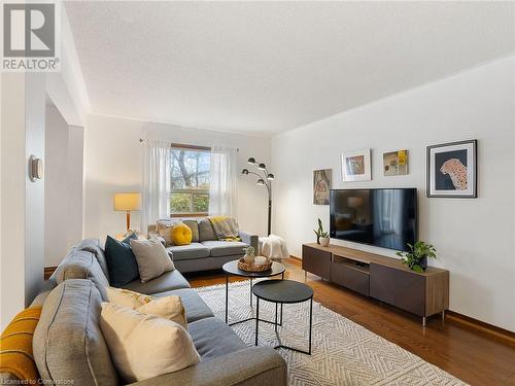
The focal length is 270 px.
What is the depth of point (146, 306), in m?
1.248
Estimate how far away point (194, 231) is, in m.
4.477
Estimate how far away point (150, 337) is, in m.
0.979
